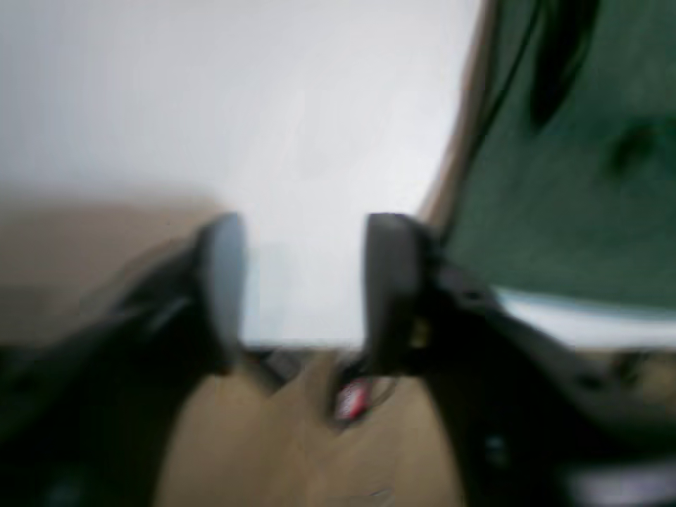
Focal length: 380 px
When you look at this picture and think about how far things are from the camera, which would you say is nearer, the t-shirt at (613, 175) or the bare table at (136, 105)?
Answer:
The bare table.
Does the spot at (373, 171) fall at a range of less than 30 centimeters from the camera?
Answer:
Yes.
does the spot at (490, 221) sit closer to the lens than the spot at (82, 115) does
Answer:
No.
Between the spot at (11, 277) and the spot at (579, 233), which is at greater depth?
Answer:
The spot at (579, 233).
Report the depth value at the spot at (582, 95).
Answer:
18.2 centimeters.
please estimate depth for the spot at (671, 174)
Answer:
20.3 centimeters.
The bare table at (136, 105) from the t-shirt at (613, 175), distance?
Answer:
21.6 centimeters.
